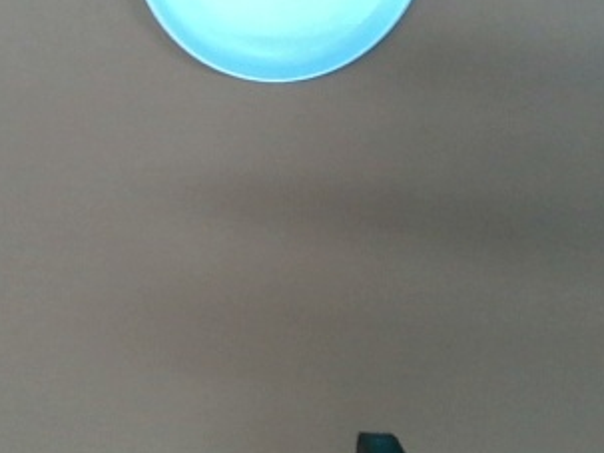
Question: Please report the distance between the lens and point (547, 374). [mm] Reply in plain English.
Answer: That's 626 millimeters.

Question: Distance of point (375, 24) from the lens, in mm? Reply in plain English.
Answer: I'd estimate 513 millimeters.

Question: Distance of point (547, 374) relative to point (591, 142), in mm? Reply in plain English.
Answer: ~180 millimeters

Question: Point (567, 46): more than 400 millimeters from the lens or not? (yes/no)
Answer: yes

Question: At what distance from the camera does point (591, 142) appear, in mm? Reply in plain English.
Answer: It's 567 millimeters away.

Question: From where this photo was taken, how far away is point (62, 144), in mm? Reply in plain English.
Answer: Somewhere near 527 millimeters.

